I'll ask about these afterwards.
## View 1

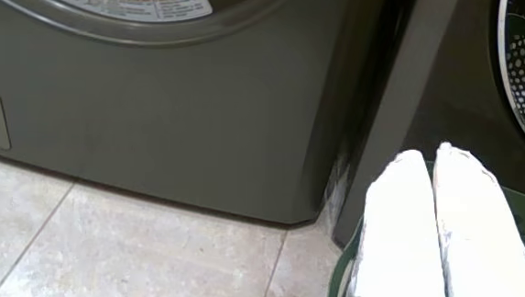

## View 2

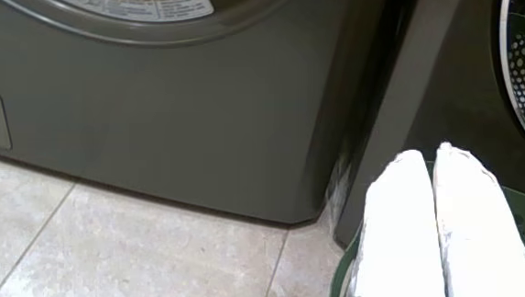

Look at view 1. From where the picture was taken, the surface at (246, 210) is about 94.6 centimetres away.
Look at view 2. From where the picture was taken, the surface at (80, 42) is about 79.7 centimetres away.
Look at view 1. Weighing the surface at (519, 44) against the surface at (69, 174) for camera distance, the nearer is the surface at (519, 44).
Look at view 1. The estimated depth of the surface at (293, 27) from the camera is 71.3 centimetres.
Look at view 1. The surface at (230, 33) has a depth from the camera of 73.4 centimetres.
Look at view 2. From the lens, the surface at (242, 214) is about 95.4 centimetres away.
